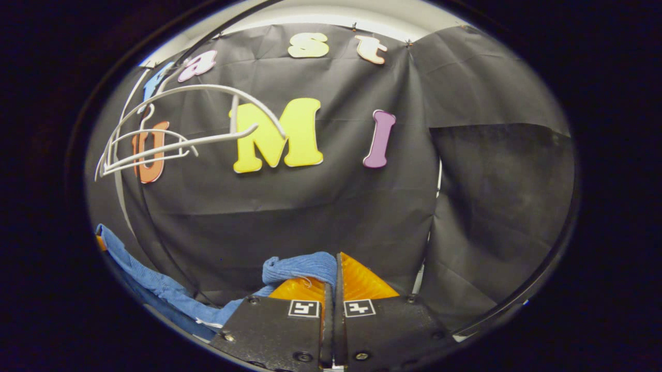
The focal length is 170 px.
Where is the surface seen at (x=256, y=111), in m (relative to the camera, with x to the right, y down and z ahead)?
(-0.271, -0.323, 0.489)

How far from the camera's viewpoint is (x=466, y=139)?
489 mm

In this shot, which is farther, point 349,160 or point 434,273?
point 434,273

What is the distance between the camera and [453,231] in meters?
0.665

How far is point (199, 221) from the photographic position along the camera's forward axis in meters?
0.547

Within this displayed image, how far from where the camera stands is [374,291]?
0.252ft

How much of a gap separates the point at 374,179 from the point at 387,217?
0.732 ft

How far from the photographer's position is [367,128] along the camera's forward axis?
61.3 cm

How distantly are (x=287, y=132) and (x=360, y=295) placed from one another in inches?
22.94

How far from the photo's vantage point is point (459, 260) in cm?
60.5

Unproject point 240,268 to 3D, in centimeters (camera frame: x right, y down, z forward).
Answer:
(-45.5, 43.9, 64.7)

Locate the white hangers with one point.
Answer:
(170,135)

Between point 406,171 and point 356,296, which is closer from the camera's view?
point 356,296

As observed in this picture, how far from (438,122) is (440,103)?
11.5 centimetres

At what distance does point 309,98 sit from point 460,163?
704mm

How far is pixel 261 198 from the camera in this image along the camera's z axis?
60.2 cm

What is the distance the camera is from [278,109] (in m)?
0.514
